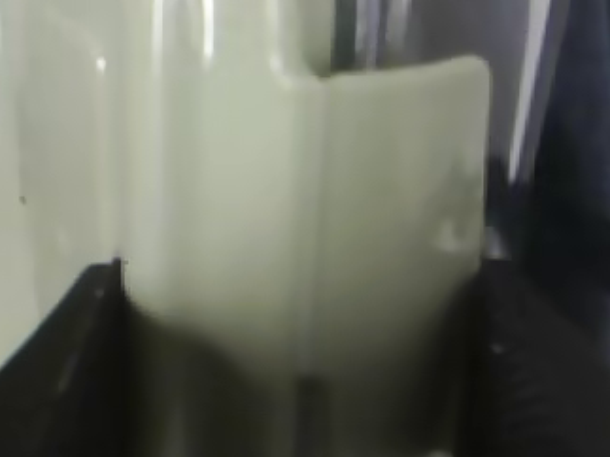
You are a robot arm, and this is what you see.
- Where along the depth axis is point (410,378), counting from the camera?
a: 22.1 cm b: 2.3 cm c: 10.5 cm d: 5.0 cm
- c
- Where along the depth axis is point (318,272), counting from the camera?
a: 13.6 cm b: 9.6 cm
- b
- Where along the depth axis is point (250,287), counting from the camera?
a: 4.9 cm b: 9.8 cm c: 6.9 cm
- b
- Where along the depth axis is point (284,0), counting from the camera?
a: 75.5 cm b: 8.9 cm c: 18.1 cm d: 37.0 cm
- b
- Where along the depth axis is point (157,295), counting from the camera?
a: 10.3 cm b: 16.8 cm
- a
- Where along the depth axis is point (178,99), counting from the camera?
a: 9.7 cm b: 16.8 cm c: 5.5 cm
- a
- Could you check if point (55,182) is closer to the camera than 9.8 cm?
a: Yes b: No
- b
